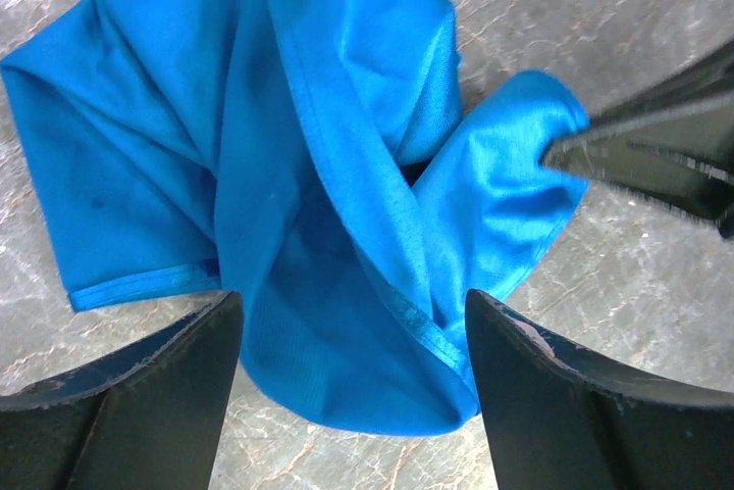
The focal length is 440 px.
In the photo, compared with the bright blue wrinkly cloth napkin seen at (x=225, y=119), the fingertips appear lower.
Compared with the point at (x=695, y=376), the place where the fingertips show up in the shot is higher.
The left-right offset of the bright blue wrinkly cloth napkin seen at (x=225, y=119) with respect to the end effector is 0.05 m left.
